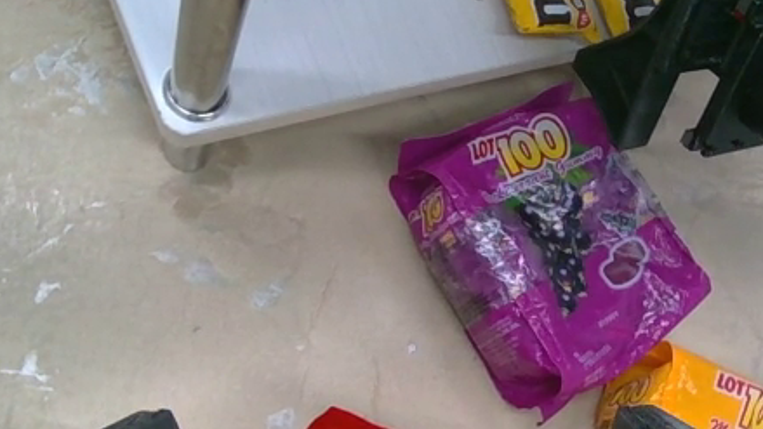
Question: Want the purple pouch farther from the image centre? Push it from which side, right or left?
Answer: left

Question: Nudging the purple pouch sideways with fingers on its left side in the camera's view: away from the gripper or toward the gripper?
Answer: away from the gripper

